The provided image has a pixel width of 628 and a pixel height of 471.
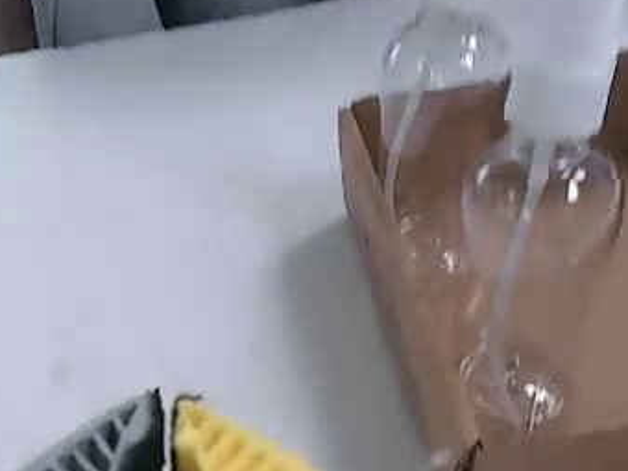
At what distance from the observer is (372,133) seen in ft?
1.229

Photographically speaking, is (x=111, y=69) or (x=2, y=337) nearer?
(x=2, y=337)

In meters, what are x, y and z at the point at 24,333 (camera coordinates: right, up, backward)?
(-0.136, -0.046, -0.381)

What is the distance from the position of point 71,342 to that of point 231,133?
160mm

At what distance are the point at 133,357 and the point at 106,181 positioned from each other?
0.420 feet

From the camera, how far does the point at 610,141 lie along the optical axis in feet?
1.387

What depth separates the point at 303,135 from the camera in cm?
46.4

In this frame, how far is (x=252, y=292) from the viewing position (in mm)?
388

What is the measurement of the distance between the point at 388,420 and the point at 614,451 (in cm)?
9.2

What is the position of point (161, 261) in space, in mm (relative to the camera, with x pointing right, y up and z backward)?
(-75, -13, -407)

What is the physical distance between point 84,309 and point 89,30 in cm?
29.1

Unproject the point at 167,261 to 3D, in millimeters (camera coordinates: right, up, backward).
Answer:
(-72, -13, -407)

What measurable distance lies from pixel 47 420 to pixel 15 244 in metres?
0.119

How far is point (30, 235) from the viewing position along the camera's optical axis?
42.9 cm

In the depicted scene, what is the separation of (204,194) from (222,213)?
1.9 centimetres

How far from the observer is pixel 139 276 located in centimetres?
40.1

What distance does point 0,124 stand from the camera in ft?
1.653

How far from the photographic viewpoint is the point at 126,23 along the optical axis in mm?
601

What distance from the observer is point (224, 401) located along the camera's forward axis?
344mm
